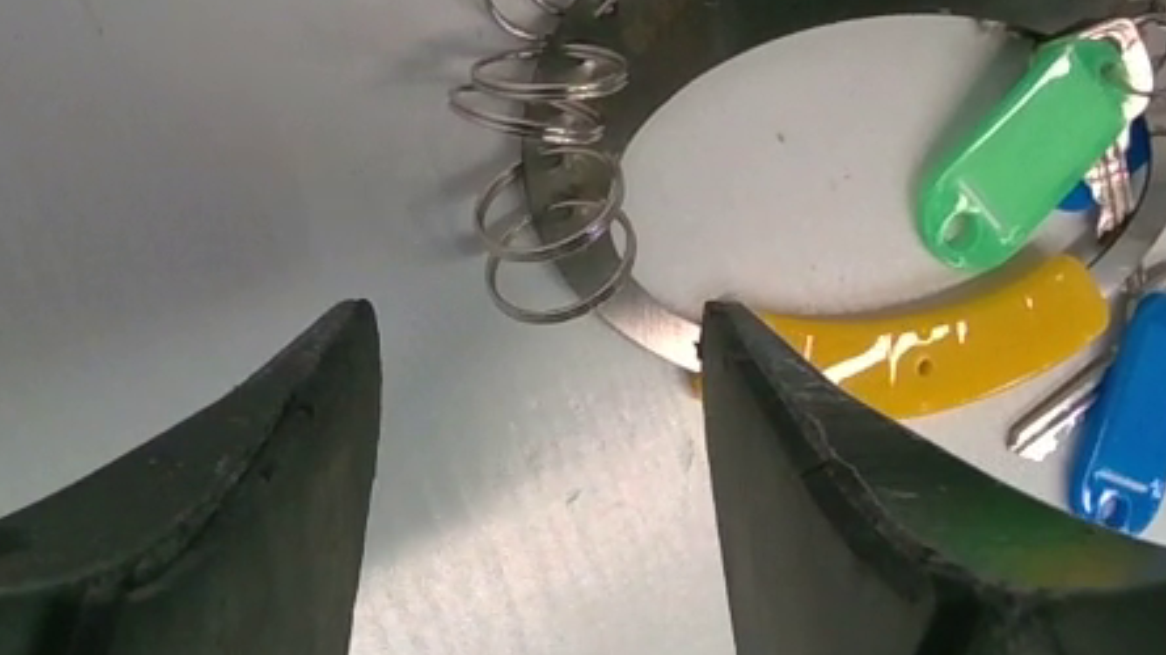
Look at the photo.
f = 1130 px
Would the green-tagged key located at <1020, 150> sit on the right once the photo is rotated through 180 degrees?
no
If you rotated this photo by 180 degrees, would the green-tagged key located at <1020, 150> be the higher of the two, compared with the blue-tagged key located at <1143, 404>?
no
